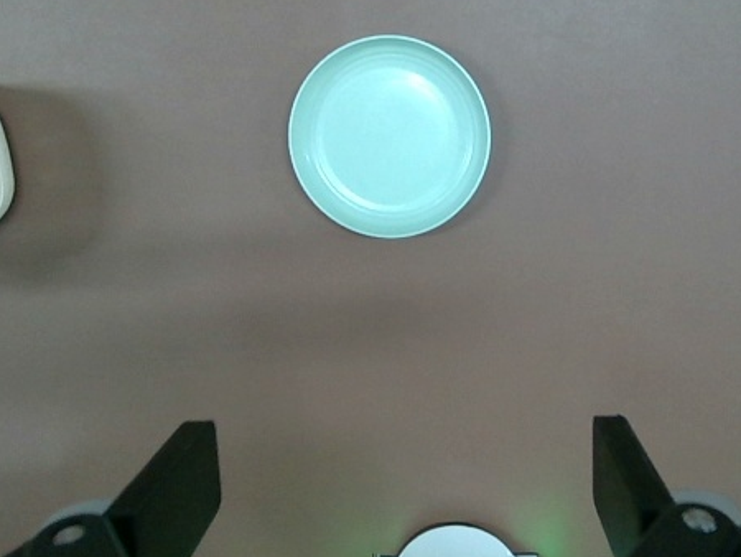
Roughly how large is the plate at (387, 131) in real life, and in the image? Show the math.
Real span: about 19.7 cm
Edge pixels: (318, 65), (461, 208)
Apparent span = sqrt((461 - 318)^2 + (208 - 65)^2) = 202 px
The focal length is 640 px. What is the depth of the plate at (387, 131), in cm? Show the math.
Depth = focal length * real span / apparent span = 640 * 19.7 / 202 = 62.4 cm
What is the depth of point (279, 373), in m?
0.685
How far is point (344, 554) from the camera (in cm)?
71.8
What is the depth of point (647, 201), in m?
0.650
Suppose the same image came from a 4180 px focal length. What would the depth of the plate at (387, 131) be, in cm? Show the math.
Depth = focal length * real span / apparent span = 4180 * 19.7 / 202 = 407.7 cm
